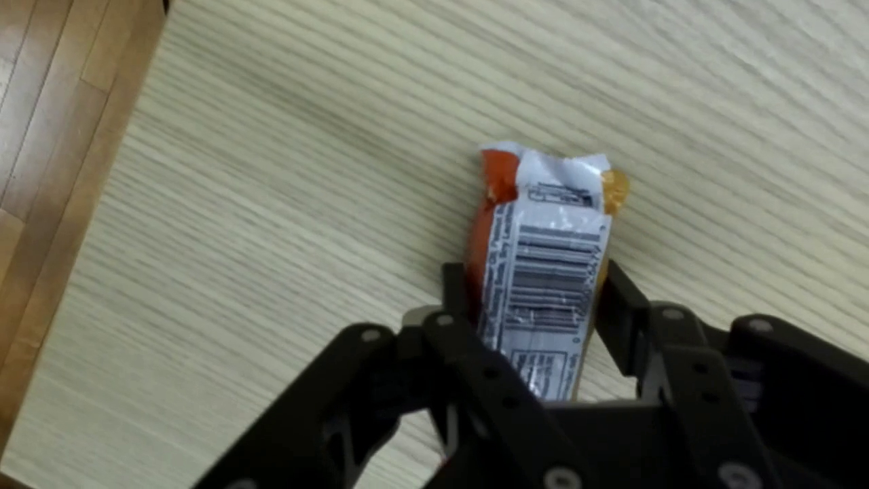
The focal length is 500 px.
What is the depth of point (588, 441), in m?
0.086
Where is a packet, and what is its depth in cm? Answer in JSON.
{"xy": [553, 199], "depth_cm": 14.4}
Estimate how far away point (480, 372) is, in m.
0.095
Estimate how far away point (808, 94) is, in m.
0.153
